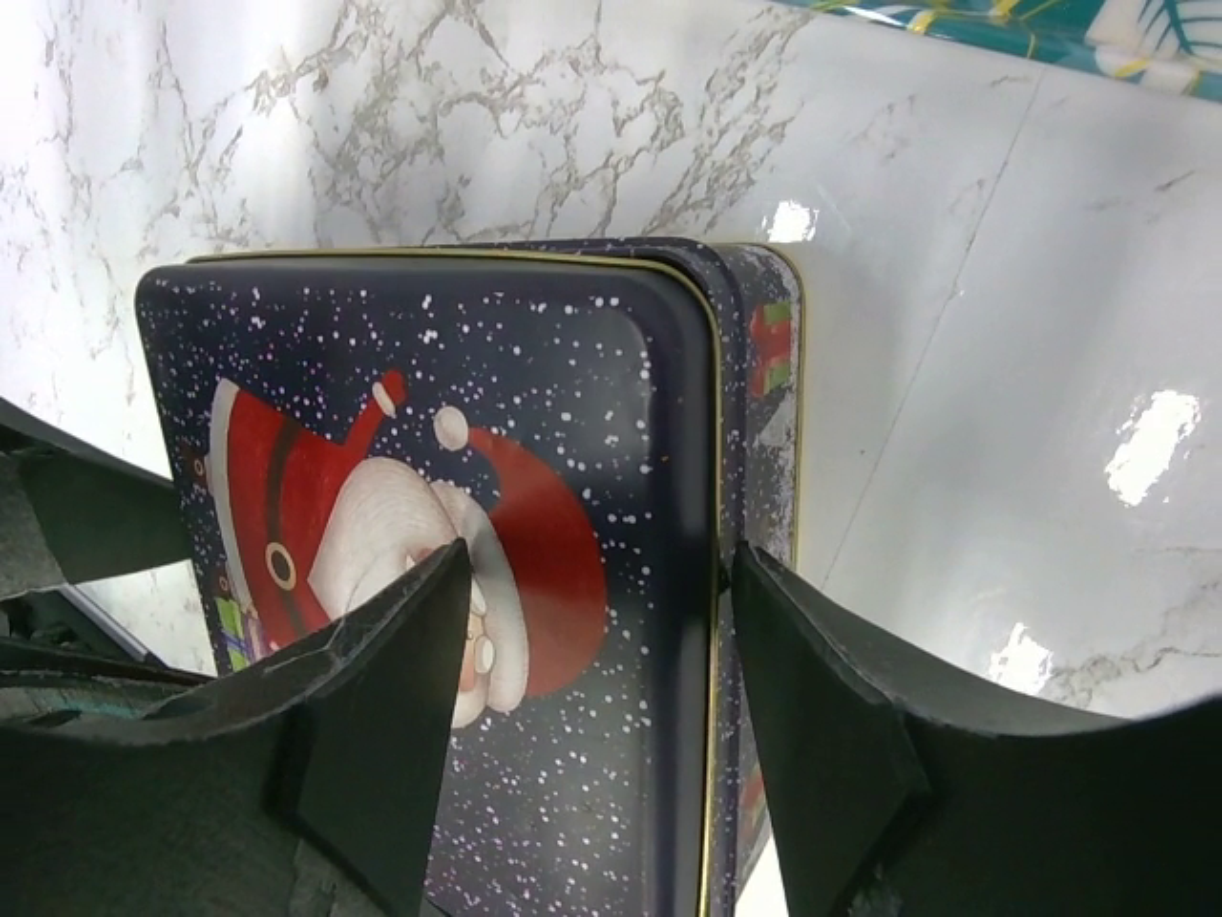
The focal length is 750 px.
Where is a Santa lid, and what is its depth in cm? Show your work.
Location: (548, 543)
Opposite edges: (499, 437), (580, 671)
Apparent span = √((580 - 499)² + (671 - 437)²) = 248 px
Actual span ≈ 4.7 cm
Distance from the camera = focal length · actual span / apparent span = 750 · 4.7 / 248 = 14.2 cm
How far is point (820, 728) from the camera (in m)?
0.09
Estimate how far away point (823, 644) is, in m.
0.09
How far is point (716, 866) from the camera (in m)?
0.15
